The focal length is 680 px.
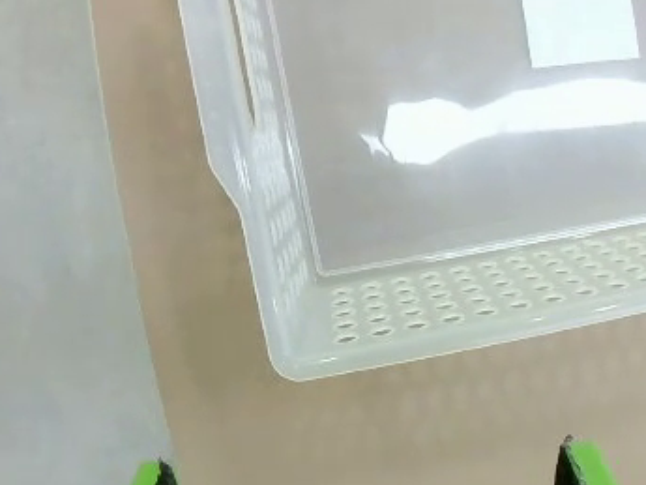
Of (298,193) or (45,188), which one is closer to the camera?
(298,193)

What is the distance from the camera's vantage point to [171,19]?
0.866 feet

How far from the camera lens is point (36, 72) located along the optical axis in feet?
3.513

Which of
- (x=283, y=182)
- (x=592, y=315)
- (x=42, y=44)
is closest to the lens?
(x=592, y=315)

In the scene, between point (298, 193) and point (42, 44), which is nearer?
point (298, 193)

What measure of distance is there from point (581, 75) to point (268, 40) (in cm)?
13.0

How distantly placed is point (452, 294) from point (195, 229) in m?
0.108

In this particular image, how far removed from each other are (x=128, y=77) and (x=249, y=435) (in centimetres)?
16.4

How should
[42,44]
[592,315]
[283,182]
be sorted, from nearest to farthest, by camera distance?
[592,315] → [283,182] → [42,44]

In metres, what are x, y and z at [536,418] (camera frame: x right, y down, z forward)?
(0.097, 0.080, 0.292)

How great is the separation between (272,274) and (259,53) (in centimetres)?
9.5

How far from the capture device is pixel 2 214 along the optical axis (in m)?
1.110

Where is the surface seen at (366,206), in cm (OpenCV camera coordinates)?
(1.7, -1.5, 27.5)

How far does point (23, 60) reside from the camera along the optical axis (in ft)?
3.499

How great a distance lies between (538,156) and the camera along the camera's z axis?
10.66 inches

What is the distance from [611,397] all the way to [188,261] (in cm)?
20.1

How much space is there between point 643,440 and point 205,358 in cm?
21.1

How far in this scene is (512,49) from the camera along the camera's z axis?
263 millimetres

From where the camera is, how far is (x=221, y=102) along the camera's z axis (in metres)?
0.199

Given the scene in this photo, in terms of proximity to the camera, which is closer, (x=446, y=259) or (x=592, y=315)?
(x=592, y=315)

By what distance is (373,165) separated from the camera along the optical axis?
27.2 cm

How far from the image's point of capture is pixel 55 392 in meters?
1.166

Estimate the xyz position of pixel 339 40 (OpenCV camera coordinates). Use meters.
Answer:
(0.006, -0.081, 0.263)
